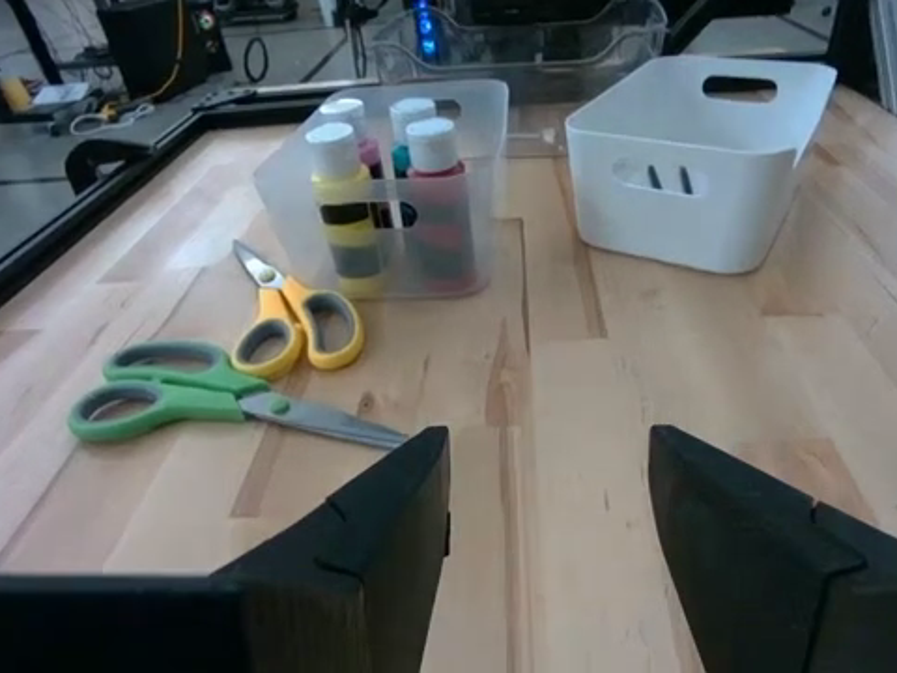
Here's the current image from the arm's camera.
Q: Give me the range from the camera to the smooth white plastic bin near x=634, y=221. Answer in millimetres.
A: Around 381 mm.
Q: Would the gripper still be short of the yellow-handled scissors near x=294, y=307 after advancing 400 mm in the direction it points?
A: No.
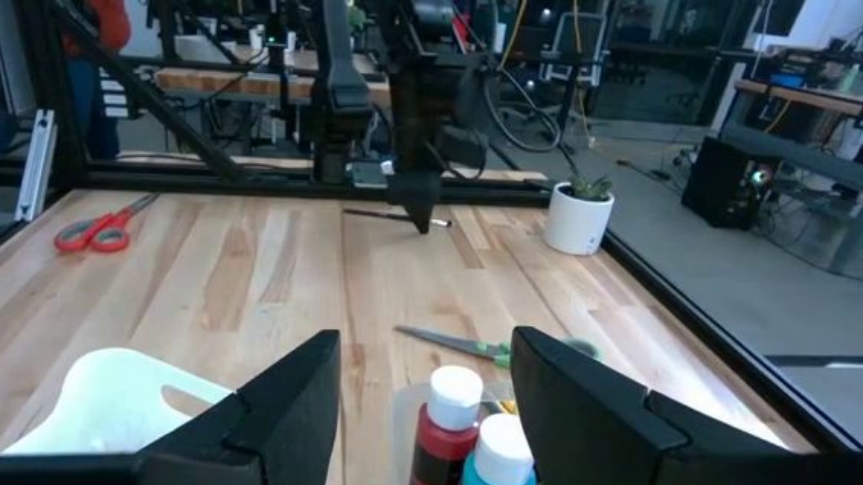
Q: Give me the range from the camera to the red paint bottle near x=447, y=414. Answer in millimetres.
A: Around 243 mm.
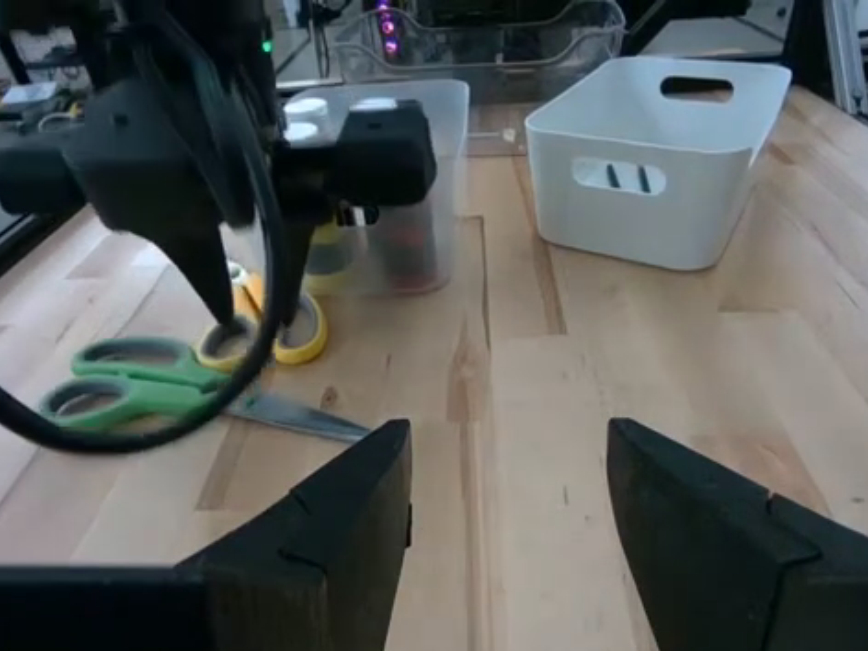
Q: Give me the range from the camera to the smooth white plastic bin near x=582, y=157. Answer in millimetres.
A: Around 357 mm.
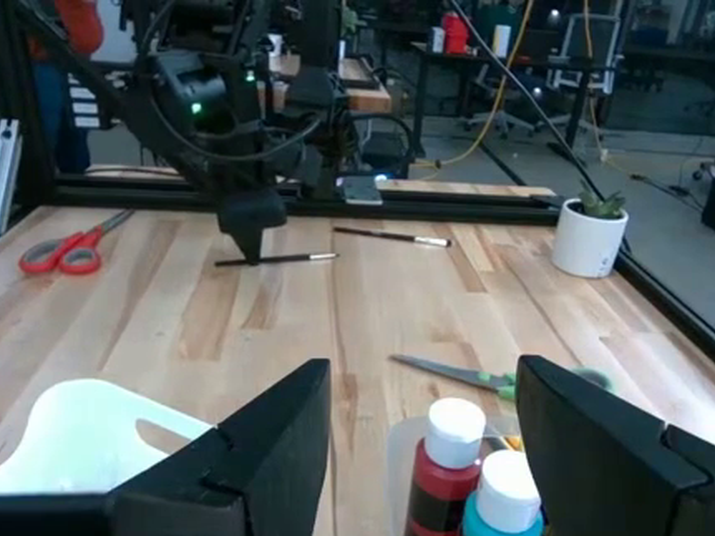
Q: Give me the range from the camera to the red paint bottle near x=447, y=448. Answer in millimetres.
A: Around 242 mm.
